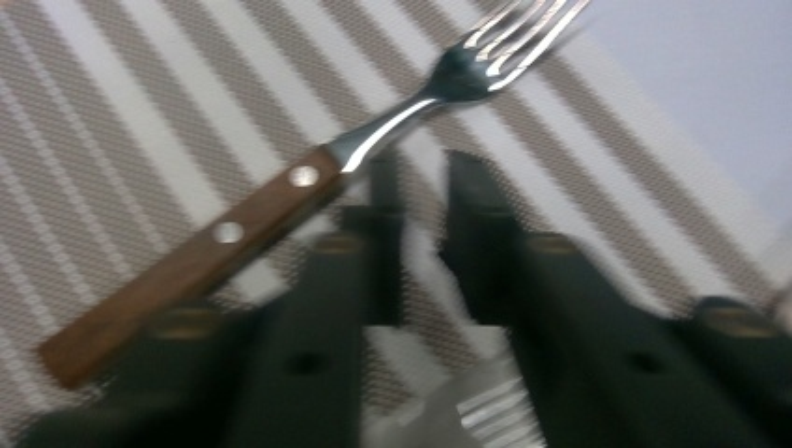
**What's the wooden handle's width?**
Around 13 mm.

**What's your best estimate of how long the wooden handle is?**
Around 89 mm.

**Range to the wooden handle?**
Around 108 mm.

